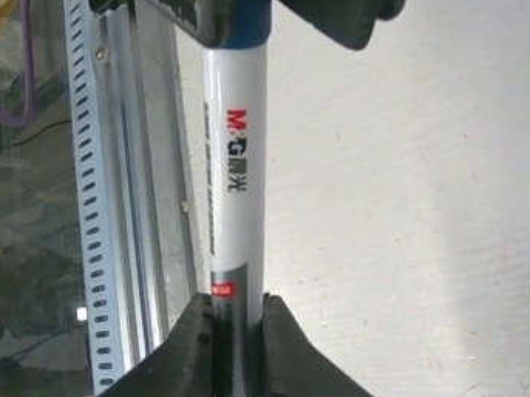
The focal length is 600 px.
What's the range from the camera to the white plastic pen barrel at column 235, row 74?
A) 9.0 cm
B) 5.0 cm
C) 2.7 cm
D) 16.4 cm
A) 9.0 cm
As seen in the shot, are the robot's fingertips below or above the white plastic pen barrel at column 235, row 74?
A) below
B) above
A) below
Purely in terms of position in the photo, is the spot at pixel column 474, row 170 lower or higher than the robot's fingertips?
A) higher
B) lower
A) higher
